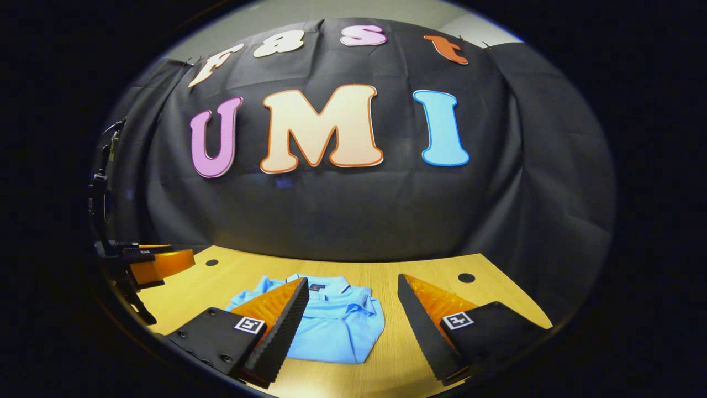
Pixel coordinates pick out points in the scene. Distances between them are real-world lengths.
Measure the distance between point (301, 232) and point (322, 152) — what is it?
28.1 centimetres

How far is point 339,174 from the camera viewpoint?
48.4cm

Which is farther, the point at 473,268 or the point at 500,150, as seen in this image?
the point at 500,150

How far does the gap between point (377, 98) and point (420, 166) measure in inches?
10.84

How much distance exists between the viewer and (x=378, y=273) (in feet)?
1.583

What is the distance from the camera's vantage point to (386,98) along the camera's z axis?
460 mm

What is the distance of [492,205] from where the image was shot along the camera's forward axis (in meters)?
0.537

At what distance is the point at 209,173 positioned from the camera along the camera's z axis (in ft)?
1.375

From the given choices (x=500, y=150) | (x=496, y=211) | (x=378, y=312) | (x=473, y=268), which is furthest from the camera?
(x=496, y=211)

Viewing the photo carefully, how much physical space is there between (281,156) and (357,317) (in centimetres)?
50.1

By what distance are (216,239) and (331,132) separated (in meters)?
0.619

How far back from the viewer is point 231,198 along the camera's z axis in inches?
18.48

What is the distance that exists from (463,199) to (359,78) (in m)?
0.579

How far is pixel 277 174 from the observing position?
0.481m

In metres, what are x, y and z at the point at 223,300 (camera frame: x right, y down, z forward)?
(-0.335, 0.282, 0.291)

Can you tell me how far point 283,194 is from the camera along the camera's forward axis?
49.5 centimetres

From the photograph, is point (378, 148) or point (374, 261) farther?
point (374, 261)

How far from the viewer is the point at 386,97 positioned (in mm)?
459

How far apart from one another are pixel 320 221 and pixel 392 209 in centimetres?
21.8

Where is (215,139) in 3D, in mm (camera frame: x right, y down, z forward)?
(-448, -236, 399)

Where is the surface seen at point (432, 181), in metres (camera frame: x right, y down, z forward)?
(0.237, -0.075, 0.493)

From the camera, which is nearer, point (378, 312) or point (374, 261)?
point (378, 312)

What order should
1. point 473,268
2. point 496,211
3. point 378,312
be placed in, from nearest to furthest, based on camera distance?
point 378,312 → point 473,268 → point 496,211
